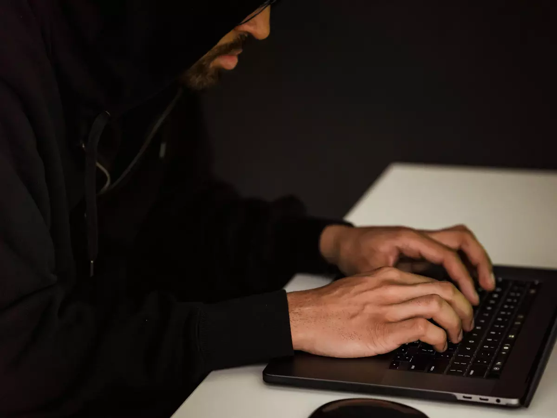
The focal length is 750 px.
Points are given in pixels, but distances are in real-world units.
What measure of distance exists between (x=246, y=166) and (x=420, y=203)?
1.15m

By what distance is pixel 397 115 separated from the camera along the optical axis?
7.43ft

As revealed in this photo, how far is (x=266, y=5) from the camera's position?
3.50ft

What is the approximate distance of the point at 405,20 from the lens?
7.12 ft

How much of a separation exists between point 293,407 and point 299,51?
1.68 meters

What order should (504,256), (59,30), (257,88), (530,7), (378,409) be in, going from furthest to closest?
1. (257,88)
2. (530,7)
3. (504,256)
4. (59,30)
5. (378,409)

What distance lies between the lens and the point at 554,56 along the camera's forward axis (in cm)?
205

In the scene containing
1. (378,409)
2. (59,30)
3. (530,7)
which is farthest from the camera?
(530,7)

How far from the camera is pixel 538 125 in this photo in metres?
2.12

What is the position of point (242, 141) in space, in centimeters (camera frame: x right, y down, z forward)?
(-12, -22, 248)

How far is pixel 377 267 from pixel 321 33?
134cm

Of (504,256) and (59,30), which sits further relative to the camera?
(504,256)

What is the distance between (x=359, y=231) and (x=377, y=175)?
125 centimetres

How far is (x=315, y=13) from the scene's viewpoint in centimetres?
226

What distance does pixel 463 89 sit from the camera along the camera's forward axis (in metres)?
2.18

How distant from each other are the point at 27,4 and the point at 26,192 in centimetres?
22

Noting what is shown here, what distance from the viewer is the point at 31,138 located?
84 centimetres

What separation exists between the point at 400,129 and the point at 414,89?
0.13 metres

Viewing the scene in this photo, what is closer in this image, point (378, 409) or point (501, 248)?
point (378, 409)

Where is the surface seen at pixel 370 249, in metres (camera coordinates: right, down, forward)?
(0.13, 0.06, 1.10)

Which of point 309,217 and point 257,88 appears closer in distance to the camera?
point 309,217

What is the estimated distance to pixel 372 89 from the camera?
89.4 inches

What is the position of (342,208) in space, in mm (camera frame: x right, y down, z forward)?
(212, -2, 2469)
